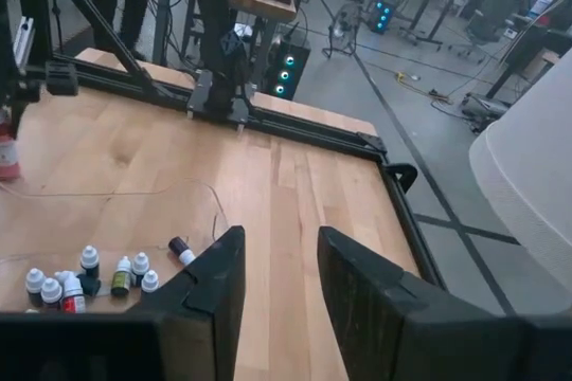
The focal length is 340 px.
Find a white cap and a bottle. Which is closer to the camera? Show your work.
White cap: pixel (35, 276), depth ≈ 33.2 cm
Bottle: pixel (120, 290), depth ≈ 37.1 cm
Compare the depths: 33.2 < 37.1
Answer: white cap
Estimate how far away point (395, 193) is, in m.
0.671
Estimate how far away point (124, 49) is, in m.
0.650
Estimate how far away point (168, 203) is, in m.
0.512
